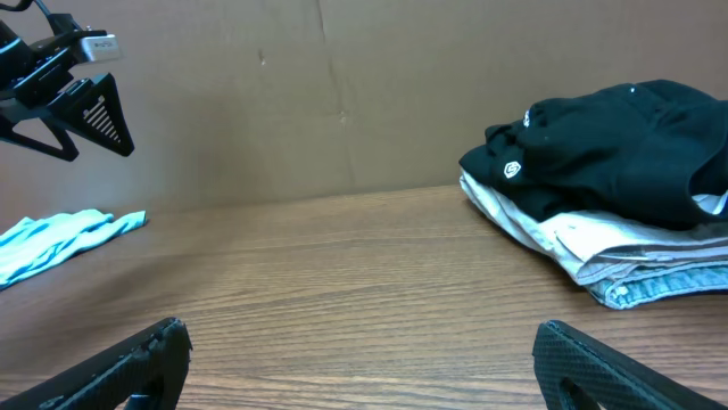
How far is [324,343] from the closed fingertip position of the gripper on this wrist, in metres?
0.272

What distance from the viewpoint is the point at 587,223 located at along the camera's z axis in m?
0.334

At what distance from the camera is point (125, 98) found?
1.995ft

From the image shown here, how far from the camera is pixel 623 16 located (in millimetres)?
496

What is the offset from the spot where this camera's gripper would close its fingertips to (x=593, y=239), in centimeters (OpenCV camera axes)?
(20.0, -0.3, 22.1)

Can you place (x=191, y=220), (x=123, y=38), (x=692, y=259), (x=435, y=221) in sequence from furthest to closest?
(x=191, y=220) → (x=123, y=38) → (x=435, y=221) → (x=692, y=259)

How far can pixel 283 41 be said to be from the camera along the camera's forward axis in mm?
545

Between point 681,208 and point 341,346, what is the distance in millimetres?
300

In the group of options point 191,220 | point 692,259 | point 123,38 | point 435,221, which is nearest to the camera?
point 692,259

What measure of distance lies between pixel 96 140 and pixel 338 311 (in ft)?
0.945

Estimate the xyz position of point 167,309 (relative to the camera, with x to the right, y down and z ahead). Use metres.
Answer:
(-0.228, 0.125, 0.434)

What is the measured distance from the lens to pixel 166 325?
0.282ft

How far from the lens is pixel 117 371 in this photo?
68 millimetres

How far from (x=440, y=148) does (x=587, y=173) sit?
0.291m

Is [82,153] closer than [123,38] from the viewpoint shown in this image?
No

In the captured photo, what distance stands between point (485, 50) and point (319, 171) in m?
0.323

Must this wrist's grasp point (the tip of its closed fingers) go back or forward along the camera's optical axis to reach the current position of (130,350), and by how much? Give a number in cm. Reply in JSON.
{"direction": "back", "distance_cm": 2.2}

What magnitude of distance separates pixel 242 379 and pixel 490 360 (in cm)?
21.3

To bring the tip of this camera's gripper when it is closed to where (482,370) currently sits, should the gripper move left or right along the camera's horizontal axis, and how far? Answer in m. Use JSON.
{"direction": "right", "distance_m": 0.098}

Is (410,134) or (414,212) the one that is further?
(410,134)

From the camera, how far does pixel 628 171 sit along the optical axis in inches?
12.19

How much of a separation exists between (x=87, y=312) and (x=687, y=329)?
0.626m

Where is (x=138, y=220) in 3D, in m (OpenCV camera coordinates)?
(-0.404, 0.031, 0.665)

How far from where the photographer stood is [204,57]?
56.4cm

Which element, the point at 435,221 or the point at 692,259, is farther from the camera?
the point at 435,221

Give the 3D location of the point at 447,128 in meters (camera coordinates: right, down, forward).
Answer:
(0.139, -0.121, 0.592)

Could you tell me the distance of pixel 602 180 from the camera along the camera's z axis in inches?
12.73
